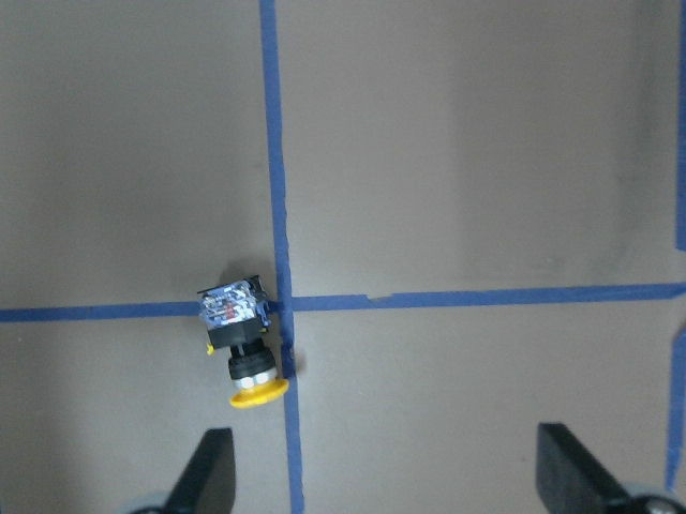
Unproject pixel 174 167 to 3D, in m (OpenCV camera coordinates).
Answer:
(-0.111, -0.060, 0.325)

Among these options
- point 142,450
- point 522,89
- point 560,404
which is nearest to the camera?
point 522,89

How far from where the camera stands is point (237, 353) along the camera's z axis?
30.9cm

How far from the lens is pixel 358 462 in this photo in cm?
33.5

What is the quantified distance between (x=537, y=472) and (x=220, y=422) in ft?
0.817

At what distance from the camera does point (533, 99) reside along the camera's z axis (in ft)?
0.963

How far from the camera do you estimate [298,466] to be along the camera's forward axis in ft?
1.117

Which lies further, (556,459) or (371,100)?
(371,100)

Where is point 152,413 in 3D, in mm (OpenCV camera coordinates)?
(-135, 109, 349)

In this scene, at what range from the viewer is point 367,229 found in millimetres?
315

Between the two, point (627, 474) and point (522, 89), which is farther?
point (627, 474)

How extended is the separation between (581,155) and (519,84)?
0.185 ft

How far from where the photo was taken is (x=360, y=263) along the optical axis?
31.8 centimetres

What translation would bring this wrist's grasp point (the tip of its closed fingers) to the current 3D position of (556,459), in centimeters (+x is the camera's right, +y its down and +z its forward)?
(4.4, -0.4, -2.9)

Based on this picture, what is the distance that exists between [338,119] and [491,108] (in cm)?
9.2

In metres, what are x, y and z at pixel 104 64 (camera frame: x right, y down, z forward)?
(-0.156, -0.126, 0.322)

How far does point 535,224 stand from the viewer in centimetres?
30.2

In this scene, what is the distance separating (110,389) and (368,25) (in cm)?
29.8

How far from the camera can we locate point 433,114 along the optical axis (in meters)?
0.301

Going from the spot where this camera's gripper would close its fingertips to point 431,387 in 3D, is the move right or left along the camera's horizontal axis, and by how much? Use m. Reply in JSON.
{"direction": "right", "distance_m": 0.044}

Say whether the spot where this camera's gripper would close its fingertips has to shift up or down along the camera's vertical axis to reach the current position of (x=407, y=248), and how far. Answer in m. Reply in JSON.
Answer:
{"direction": "up", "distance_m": 0.064}

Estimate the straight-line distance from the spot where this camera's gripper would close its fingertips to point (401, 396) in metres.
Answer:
0.171

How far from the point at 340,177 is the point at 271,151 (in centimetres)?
4.7

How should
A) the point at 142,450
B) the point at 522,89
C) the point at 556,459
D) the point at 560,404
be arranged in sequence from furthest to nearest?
the point at 142,450 → the point at 560,404 → the point at 522,89 → the point at 556,459

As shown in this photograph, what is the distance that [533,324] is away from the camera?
0.310 meters

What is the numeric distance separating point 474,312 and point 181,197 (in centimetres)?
20.3

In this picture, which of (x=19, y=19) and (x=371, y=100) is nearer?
(x=371, y=100)
